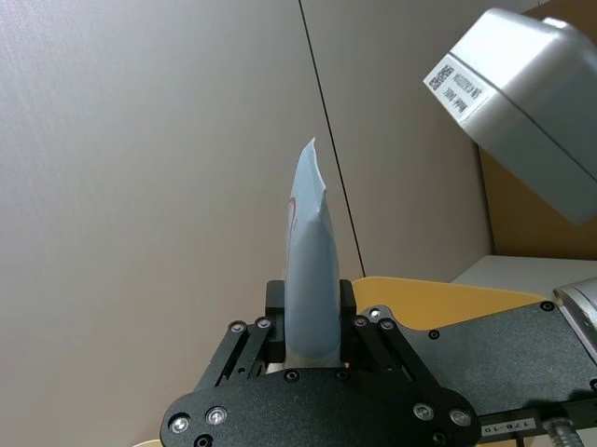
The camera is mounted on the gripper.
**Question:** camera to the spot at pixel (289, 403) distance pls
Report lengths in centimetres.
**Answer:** 12.1 cm

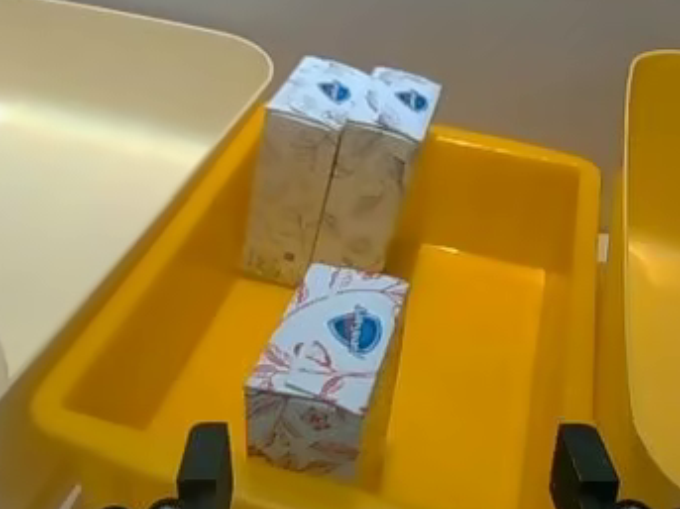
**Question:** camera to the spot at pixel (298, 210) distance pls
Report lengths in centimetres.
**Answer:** 37.3 cm

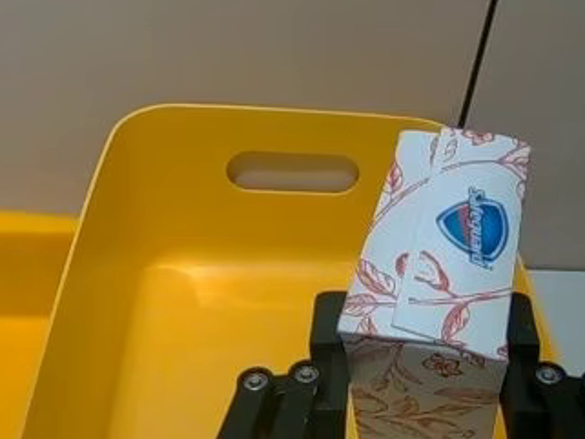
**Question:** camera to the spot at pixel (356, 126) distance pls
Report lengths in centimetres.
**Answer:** 42.0 cm

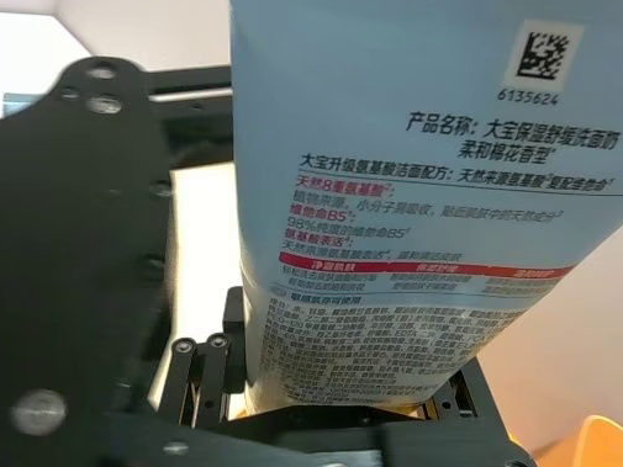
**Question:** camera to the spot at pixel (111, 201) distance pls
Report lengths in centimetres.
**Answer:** 7.6 cm

